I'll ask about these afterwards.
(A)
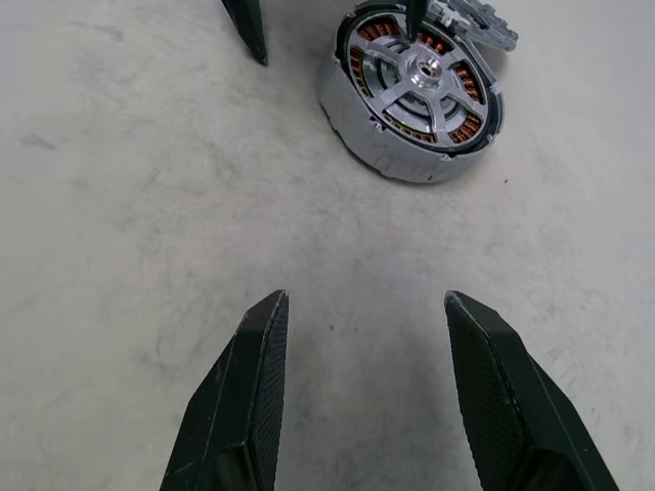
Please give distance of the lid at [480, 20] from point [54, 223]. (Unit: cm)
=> 22.6cm
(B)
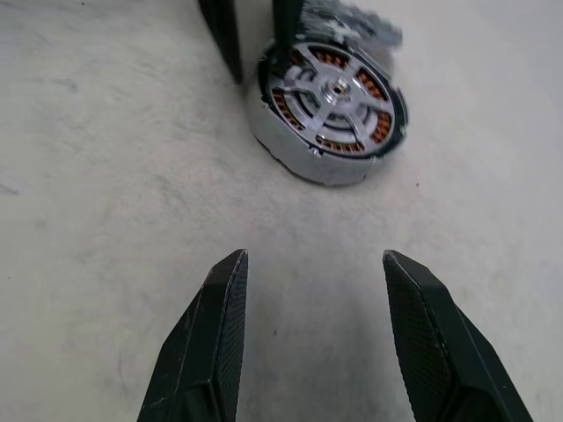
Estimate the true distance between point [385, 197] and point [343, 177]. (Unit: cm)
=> 2.9cm
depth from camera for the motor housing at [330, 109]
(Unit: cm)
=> 15.3cm
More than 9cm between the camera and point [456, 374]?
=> no
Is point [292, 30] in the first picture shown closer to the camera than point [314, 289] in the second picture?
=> no
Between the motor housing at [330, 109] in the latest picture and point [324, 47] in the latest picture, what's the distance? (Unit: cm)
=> 4.0cm
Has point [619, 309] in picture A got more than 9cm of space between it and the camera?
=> yes
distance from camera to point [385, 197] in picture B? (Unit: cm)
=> 17.1cm
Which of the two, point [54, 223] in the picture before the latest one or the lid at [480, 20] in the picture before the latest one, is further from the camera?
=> the lid at [480, 20] in the picture before the latest one
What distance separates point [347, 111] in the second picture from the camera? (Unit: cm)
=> 15.6cm
